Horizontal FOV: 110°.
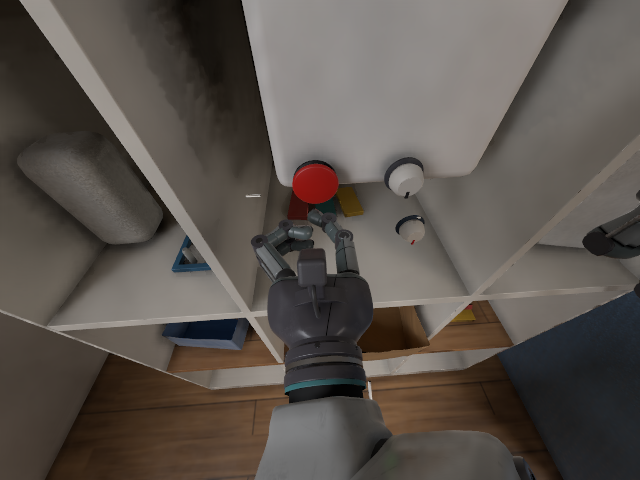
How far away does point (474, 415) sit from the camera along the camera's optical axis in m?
1.111

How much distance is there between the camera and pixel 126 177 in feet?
1.814

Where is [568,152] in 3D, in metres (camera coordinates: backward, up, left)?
(-0.300, 0.117, -0.332)

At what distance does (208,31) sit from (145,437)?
1.635m

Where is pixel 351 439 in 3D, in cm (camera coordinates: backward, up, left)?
(-11.5, -10.2, -1.6)

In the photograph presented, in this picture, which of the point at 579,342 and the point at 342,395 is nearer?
the point at 342,395

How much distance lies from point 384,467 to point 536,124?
47.3 cm

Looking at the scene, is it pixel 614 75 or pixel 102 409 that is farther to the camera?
pixel 102 409

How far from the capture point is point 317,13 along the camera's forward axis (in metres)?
0.208

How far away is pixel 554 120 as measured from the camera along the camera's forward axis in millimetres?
314

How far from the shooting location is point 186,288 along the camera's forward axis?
1.789 feet

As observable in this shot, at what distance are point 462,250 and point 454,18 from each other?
17.53 inches

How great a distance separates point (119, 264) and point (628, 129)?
0.957 metres

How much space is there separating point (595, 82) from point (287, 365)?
1.510ft

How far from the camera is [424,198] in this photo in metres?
0.694

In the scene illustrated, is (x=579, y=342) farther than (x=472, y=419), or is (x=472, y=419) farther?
(x=472, y=419)

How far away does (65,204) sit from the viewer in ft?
1.653

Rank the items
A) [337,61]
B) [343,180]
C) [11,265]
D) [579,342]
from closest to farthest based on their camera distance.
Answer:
[337,61], [343,180], [11,265], [579,342]

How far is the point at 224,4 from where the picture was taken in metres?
0.461

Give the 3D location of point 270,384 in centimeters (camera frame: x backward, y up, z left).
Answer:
(-120.4, -77.7, 26.6)

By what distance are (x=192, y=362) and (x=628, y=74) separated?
1.232 metres

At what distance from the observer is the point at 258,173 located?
2.167 feet

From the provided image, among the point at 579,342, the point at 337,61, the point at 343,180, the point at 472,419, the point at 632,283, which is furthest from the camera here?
the point at 472,419
